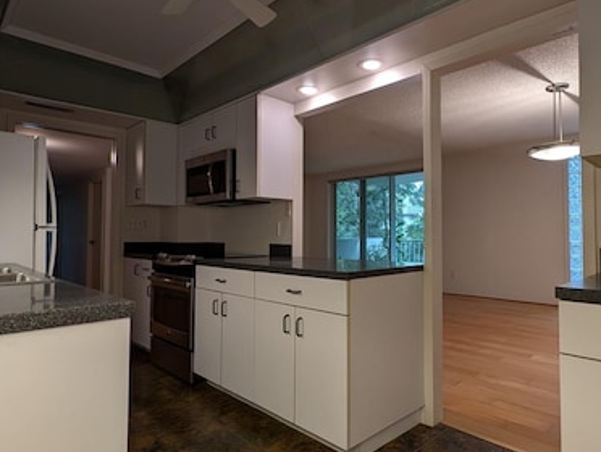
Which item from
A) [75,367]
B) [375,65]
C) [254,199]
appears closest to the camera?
[75,367]

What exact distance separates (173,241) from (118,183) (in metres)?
0.77

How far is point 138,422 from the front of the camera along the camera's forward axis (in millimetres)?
2460

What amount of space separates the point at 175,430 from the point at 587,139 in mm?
2370

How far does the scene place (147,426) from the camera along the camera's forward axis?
2387 millimetres

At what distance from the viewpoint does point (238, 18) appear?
273cm

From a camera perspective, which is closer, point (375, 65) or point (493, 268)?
point (375, 65)

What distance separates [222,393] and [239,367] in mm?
441

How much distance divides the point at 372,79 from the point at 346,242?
5672 mm

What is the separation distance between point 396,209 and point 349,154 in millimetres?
1453

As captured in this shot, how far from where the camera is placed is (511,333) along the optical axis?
3942 millimetres

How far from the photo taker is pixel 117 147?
429 centimetres

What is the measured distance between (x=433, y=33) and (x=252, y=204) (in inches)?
85.3

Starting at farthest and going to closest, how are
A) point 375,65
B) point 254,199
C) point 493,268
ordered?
point 493,268
point 254,199
point 375,65

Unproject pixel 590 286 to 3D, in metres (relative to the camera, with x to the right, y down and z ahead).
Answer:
(0.88, 0.18, 1.14)

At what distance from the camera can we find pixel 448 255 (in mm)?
6543

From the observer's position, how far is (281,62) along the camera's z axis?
2.79 metres

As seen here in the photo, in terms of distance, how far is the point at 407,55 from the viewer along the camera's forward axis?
2.26 meters

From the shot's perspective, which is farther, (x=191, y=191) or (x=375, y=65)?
(x=191, y=191)

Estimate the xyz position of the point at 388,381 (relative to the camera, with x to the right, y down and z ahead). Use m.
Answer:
(0.45, 0.77, 2.02)

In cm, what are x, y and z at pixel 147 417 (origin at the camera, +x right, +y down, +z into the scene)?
(-84, 109, 252)

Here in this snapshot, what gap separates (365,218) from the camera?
7676mm

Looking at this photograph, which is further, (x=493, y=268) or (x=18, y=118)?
(x=493, y=268)
